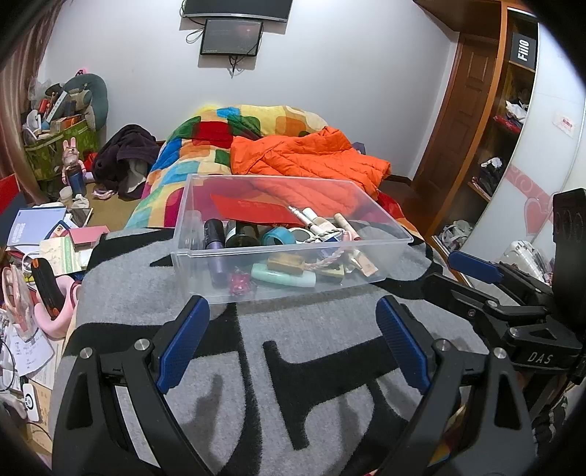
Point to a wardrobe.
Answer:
(513, 110)

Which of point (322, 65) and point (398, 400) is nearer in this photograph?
point (398, 400)

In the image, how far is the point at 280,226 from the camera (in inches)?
10.98

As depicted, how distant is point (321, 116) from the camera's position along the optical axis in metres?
1.709

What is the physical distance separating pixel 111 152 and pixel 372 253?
993 mm

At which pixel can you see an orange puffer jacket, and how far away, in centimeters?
[311,157], 64.6 centimeters

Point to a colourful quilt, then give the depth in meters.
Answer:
(205, 147), 0.707 meters

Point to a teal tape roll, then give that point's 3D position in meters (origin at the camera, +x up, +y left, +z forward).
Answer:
(279, 236), at (0.000, 0.016, 0.258)

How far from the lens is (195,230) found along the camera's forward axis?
286mm

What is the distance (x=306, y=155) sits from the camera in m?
0.664

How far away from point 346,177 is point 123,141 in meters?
0.911

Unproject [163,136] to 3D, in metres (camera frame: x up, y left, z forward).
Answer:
(0.796, 1.025, 1.441)

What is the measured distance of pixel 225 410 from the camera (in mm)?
129

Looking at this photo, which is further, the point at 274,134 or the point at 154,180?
the point at 274,134

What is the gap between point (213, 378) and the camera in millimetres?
150

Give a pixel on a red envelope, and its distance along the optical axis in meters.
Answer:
(256, 211), 0.285 meters

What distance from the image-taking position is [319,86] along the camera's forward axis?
1508 mm

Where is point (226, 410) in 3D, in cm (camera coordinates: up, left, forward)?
(-13.4, 5.1, 12.9)

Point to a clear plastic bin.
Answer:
(385,240)

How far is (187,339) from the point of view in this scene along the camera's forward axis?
0.081 meters

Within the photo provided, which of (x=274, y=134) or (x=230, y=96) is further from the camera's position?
(x=230, y=96)

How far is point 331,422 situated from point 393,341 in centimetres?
11.4

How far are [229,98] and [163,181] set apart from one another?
1.198 m
